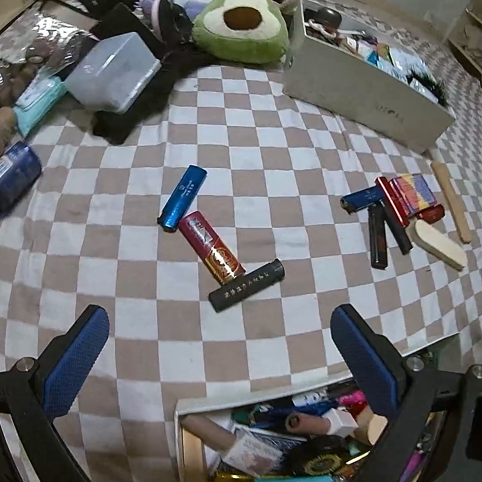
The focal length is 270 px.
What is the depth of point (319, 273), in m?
0.266
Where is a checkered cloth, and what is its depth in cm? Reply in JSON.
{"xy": [83, 240], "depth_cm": 25.0}
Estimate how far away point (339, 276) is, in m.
0.266
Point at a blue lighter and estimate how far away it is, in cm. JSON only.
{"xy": [185, 193], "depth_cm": 28.0}
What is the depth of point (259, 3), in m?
0.339
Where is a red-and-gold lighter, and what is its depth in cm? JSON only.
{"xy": [223, 265], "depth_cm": 25.0}
